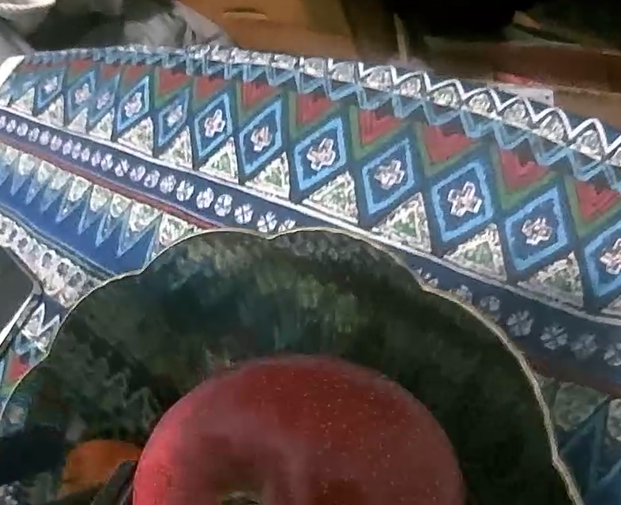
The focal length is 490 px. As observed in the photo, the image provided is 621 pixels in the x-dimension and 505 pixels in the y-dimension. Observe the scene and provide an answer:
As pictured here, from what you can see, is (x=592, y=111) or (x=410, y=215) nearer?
(x=410, y=215)

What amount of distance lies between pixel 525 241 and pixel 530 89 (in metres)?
0.386

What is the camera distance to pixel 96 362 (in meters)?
0.241

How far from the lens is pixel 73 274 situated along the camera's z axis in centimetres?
27.6

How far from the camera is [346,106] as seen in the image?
24.1cm

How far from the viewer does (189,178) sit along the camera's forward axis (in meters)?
0.269

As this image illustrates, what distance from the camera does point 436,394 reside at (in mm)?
173

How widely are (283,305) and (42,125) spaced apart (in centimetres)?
26.2

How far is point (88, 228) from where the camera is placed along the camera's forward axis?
0.286 metres

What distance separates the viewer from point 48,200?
308mm

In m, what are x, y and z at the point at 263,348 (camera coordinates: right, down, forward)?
(-0.021, 0.043, 0.214)

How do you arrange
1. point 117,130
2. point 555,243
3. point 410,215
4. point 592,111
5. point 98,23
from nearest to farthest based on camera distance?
point 555,243, point 410,215, point 117,130, point 592,111, point 98,23

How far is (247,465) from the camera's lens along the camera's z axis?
7.4 cm

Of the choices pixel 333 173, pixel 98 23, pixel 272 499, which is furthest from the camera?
pixel 98 23

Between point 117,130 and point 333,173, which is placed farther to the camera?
point 117,130

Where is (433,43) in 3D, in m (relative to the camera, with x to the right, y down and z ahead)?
(0.168, -0.297, 0.623)

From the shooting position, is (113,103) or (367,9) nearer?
(113,103)

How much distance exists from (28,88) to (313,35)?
0.478 m

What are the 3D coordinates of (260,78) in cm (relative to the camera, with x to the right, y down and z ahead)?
(-2.7, -9.9, 26.4)

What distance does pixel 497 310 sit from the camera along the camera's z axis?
0.180m

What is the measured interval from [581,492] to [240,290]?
0.170m

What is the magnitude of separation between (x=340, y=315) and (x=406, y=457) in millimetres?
130

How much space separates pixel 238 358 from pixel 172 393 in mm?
39
